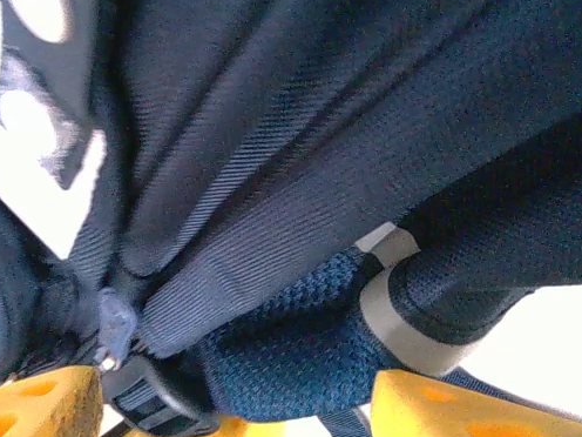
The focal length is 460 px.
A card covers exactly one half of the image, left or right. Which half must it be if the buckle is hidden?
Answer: left
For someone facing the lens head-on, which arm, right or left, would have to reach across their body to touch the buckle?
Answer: left
